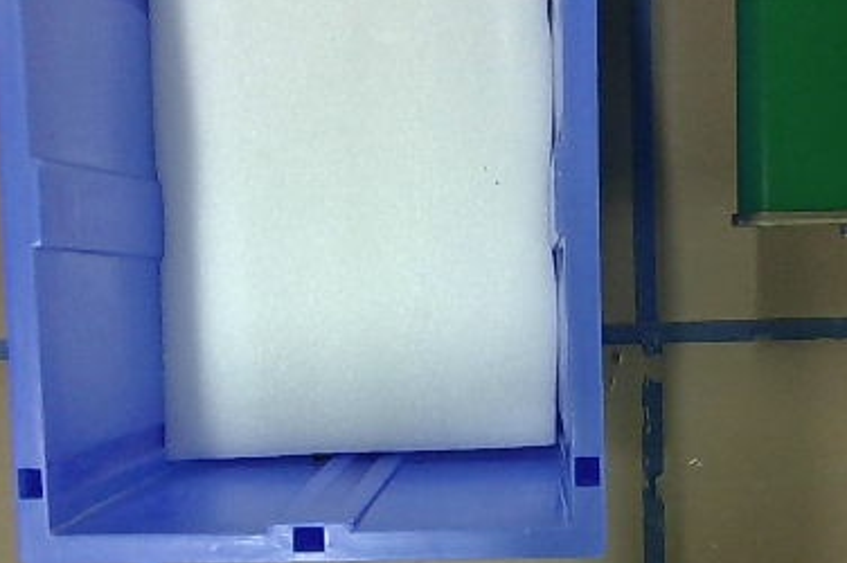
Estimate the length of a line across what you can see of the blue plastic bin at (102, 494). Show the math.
Actual span ≈ 19.9 cm
Edges: (2, 187), (594, 178)
Apparent span = √((594 - 2)² + (187 - 178)²) = 592 px
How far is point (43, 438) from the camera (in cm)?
35.6
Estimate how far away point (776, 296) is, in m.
0.479
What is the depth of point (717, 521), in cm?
48.8
